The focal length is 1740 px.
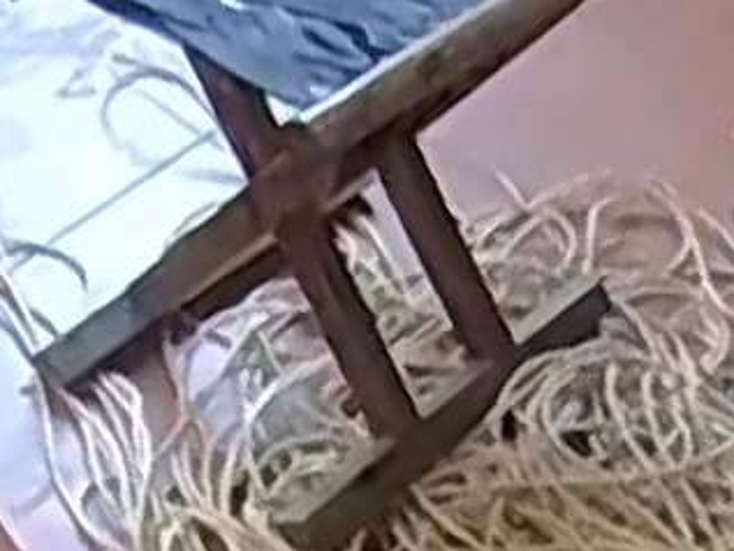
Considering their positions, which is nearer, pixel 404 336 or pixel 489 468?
pixel 489 468

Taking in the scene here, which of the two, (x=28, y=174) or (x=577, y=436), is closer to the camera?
(x=577, y=436)

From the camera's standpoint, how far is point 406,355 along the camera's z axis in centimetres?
119.5

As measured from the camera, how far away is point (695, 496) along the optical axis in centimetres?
102.6

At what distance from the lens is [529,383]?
1.115m

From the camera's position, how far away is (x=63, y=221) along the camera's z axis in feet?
4.167

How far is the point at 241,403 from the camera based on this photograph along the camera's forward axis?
1.130 metres

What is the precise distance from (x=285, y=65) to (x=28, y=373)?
0.346 metres

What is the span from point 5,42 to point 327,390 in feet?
1.490

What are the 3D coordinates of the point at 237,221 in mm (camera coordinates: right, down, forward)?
(-80, -33, 1070)

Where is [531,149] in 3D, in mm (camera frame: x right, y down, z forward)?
(141, -108, 1507)

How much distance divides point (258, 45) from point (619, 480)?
343 millimetres

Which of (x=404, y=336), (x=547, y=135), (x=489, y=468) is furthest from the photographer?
(x=547, y=135)

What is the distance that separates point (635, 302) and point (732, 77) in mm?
217

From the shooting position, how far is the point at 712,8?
53.08 inches

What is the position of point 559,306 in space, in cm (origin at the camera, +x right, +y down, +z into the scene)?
(13.4, 2.2, 122.1)

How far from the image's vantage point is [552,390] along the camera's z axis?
43.44 inches

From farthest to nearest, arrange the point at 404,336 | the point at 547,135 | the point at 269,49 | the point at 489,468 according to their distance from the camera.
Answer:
the point at 547,135, the point at 404,336, the point at 489,468, the point at 269,49

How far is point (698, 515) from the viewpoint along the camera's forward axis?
101.9 cm

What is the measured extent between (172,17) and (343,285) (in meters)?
0.227

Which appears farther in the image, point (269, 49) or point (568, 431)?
point (568, 431)

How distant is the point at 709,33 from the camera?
135.6cm

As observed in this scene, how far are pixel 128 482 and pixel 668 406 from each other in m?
0.337
